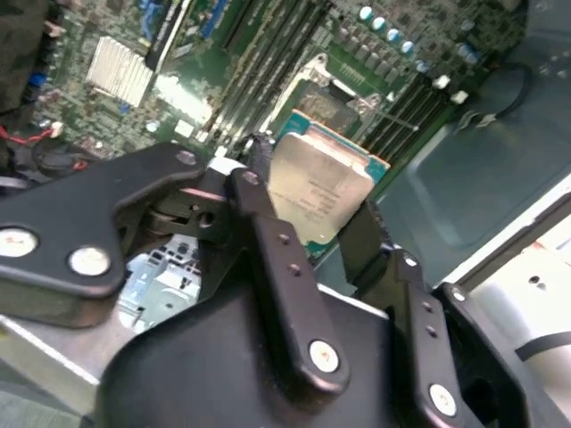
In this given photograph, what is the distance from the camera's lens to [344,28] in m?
0.269

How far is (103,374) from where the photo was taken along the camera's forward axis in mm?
55

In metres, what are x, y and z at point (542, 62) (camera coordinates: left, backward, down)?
(-0.172, -0.233, -0.099)

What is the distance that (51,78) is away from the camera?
0.979ft

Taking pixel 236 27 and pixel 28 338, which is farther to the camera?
pixel 236 27

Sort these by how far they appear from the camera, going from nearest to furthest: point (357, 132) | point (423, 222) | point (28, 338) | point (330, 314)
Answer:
point (28, 338), point (330, 314), point (423, 222), point (357, 132)

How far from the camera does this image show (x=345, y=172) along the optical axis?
142mm

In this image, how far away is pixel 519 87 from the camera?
0.799 ft

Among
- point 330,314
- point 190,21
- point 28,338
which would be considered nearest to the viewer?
point 28,338

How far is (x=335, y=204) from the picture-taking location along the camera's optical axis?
0.150 m

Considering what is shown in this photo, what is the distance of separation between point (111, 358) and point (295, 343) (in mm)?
32

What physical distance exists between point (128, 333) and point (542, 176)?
0.208 meters

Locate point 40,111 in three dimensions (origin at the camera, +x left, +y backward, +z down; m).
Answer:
(0.218, -0.313, -0.090)

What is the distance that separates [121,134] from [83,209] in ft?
0.925

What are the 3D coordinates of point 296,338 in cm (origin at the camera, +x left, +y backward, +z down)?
(-0.2, -6.3, 2.3)

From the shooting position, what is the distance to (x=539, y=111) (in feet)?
0.717

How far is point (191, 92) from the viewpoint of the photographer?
0.985ft

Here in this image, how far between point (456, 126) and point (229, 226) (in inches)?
10.21

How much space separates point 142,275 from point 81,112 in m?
0.160

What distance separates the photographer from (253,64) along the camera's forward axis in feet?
0.932

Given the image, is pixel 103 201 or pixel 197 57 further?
pixel 197 57

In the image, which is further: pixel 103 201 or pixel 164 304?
pixel 164 304

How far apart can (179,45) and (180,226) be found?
169 mm
